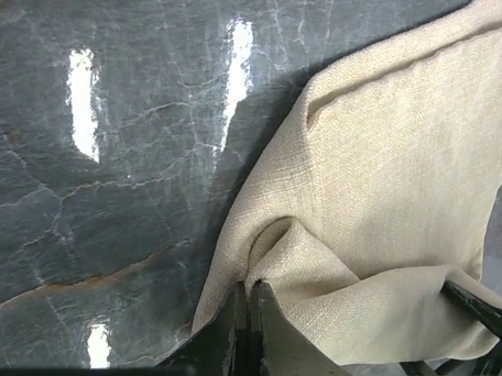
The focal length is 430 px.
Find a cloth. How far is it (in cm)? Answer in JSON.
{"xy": [360, 210], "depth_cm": 18.9}
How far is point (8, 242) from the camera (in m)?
0.105
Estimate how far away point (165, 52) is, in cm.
10.9
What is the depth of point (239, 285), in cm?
13.8
